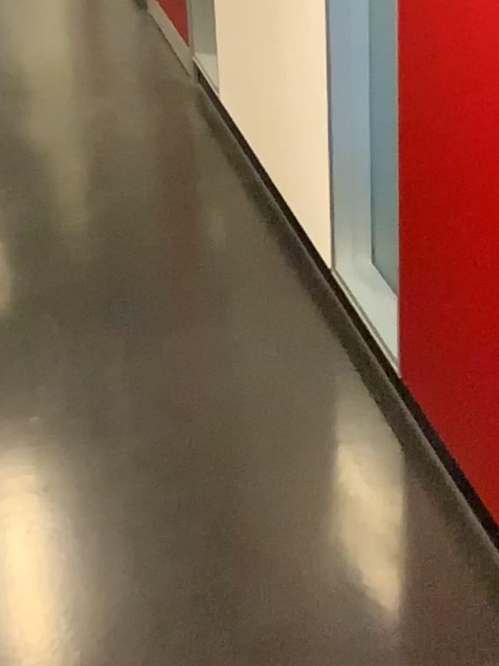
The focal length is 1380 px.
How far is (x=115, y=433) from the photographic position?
2.62 metres

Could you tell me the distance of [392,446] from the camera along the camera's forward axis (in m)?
2.54

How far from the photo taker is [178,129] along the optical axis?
4.15 m

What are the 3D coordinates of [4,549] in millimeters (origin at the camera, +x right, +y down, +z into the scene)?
(-402, 351, 2319)

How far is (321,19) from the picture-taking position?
274 centimetres

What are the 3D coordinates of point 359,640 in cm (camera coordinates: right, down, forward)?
(16, 44, 210)

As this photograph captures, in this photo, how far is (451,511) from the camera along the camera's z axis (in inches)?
93.1

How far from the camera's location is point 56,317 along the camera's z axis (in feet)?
10.0

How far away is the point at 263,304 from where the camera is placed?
3.06 metres

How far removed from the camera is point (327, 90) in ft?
9.22

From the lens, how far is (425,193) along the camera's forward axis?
2297mm
